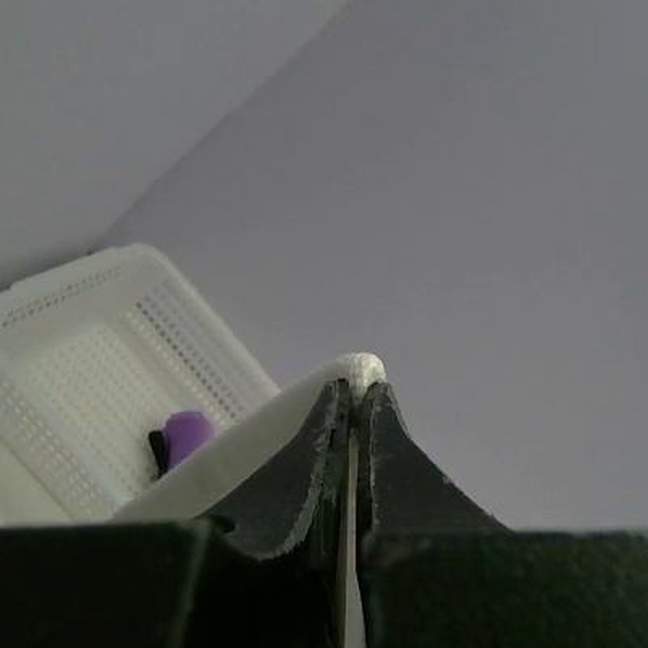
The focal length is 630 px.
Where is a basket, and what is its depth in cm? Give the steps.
Position in the image: (102, 346)
Edge pixels: (5, 441), (199, 295)
Apparent size = √((199 − 5)² + (441 − 295)²) = 243 px
True size ≈ 24.7 cm
Distance = focal length × true size ÷ apparent size = 630 × 24.7 ÷ 243 = 64.0 cm
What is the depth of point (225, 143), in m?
0.71
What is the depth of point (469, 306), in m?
0.71
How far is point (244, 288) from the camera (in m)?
0.76
